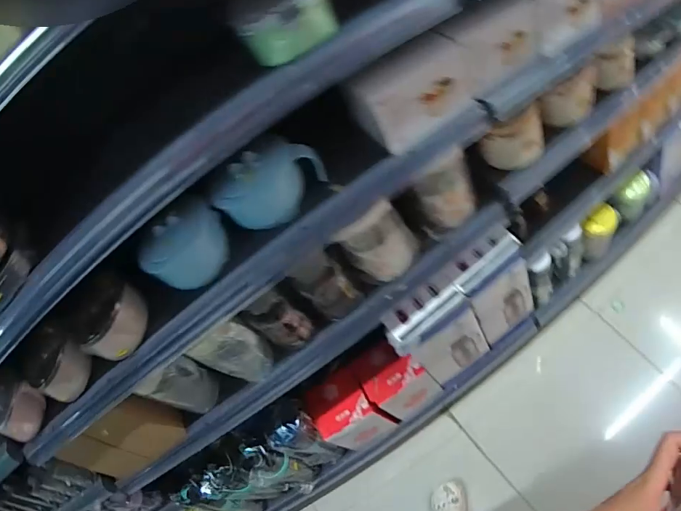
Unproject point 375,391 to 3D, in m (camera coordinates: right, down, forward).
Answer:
(0.090, 0.389, 1.240)

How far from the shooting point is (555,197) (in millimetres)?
1138

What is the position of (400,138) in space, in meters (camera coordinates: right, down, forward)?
(0.096, -0.192, 0.715)

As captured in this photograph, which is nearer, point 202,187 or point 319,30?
point 319,30

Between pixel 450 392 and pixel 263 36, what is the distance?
4.006 ft

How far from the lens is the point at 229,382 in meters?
0.98

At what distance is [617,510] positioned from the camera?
282 millimetres

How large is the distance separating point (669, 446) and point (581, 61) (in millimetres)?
803

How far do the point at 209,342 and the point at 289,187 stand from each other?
12.61 inches

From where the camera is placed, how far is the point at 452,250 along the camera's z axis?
975 mm

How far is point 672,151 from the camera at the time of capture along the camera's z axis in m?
1.24

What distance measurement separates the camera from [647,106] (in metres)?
1.04

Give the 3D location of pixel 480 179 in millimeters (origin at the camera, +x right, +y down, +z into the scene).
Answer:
(296, -161, 907)

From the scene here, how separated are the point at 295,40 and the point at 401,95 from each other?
22.1 cm

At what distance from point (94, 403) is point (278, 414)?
0.53 m

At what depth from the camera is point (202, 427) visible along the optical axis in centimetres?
96.0

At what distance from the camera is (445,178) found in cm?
84.8

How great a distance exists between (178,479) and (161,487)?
0.283 feet

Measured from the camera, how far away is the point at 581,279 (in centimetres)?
142.7
